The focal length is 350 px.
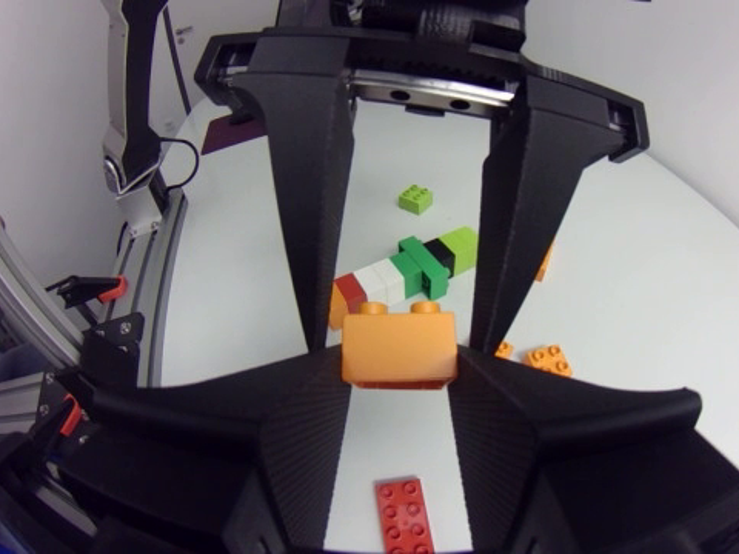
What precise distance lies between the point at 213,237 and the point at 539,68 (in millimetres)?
450

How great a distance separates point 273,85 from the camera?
0.267ft

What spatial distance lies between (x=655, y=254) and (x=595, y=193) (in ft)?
0.472

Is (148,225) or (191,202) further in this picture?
(191,202)

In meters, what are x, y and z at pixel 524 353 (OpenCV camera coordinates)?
(0.135, 0.069, 0.283)

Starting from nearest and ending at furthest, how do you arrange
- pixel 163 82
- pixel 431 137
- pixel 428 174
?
pixel 428 174
pixel 431 137
pixel 163 82

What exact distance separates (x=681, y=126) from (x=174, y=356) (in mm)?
880

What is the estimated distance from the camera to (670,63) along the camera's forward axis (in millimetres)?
380

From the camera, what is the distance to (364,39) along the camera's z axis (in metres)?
0.083

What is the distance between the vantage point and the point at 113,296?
0.326 m

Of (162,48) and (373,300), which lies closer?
(373,300)

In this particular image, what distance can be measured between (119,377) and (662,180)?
0.819 meters

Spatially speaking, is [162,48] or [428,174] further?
[162,48]

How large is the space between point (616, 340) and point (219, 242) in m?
0.478

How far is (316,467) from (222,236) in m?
0.432

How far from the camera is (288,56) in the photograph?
84mm

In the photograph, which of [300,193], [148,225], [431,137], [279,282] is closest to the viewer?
[300,193]

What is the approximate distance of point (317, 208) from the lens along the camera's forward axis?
0.283ft

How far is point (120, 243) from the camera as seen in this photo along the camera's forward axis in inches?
17.02

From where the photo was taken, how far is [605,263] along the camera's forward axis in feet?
1.117

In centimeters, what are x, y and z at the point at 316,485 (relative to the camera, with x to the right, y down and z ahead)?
(-1.3, 4.7, 6.9)

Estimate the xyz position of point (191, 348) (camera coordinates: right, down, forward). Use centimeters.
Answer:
(-18.3, 7.4, 32.3)

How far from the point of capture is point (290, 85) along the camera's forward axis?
81 millimetres
